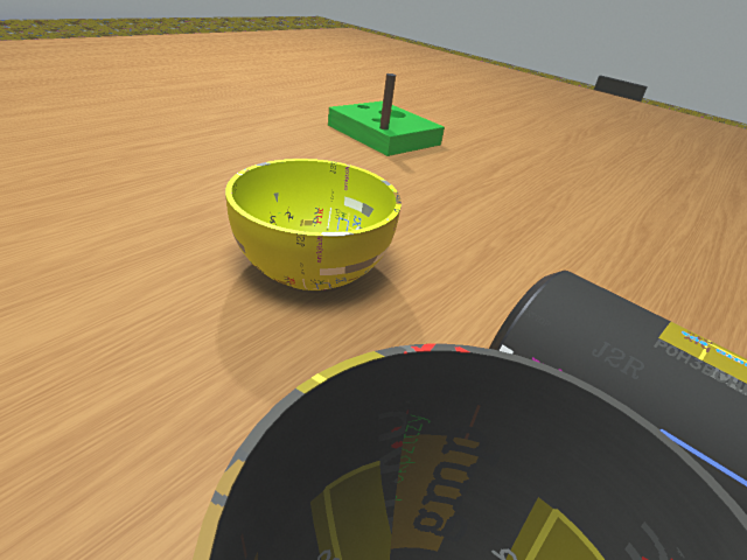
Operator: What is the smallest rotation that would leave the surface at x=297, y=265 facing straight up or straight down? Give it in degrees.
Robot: 78 deg.
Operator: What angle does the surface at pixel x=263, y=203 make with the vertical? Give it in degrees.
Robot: 17 deg.
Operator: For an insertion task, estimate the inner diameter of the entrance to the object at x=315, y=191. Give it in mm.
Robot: 87 millimetres.
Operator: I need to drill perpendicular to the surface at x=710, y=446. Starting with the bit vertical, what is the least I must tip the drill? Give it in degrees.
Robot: 48 deg.
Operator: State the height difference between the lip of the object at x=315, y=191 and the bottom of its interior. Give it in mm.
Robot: 45 millimetres.
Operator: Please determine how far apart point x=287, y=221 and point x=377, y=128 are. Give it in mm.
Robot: 193 millimetres.
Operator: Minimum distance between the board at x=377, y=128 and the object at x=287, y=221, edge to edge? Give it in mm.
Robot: 157 millimetres.
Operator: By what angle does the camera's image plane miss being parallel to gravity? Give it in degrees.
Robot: 35 deg.
